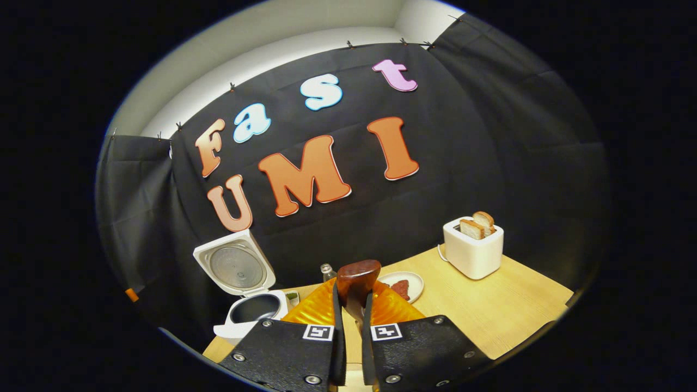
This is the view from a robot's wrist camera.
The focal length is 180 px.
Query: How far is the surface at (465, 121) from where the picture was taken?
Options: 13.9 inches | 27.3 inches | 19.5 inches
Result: 27.3 inches
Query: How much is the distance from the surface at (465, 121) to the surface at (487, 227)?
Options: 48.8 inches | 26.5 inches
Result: 26.5 inches
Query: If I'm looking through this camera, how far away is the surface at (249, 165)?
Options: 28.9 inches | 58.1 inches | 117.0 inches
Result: 28.9 inches
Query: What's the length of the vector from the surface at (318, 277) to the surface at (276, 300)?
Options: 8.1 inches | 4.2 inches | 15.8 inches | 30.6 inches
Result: 15.8 inches
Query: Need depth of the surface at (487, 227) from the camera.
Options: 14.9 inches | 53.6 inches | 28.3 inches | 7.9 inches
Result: 14.9 inches
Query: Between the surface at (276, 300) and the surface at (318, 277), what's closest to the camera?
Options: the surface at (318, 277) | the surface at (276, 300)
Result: the surface at (276, 300)
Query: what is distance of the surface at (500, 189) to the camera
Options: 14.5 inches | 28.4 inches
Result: 28.4 inches
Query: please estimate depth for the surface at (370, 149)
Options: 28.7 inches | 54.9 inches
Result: 28.7 inches
